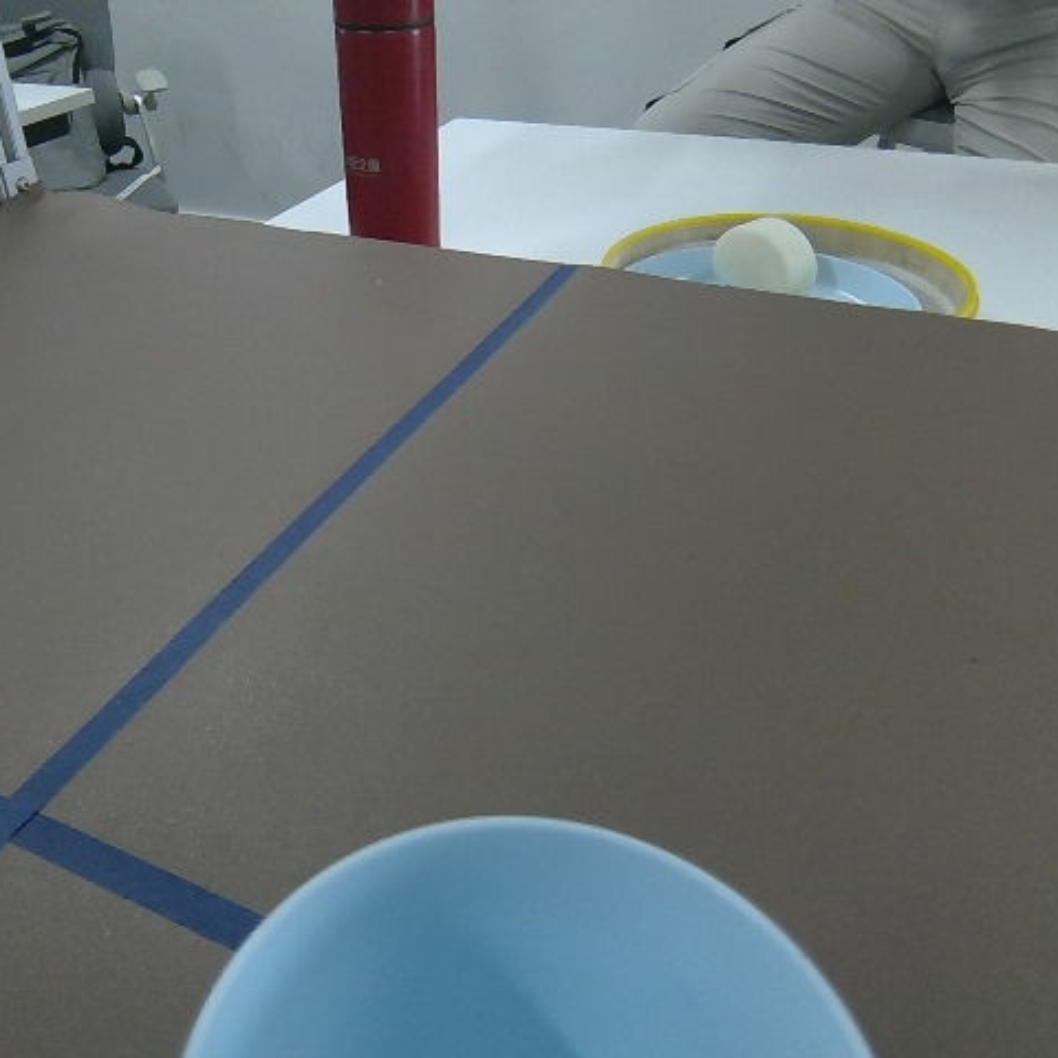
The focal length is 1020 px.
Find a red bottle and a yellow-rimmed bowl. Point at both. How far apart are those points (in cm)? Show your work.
Red bottle: at (389, 122), depth: about 64.6 cm
Yellow-rimmed bowl: at (915, 258), depth: about 64.8 cm
Gap in the image plane: about 34.5 cm
Depth gap = 64.8 - 64.6 = 0.2 cm
Distance = sqrt(gap in the image plane^2 + depth gap^2) = sqrt(34.5^2 + 0.2^2) = 34.5 cm
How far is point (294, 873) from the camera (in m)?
0.237
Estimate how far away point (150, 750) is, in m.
0.272
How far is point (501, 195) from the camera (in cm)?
97.2
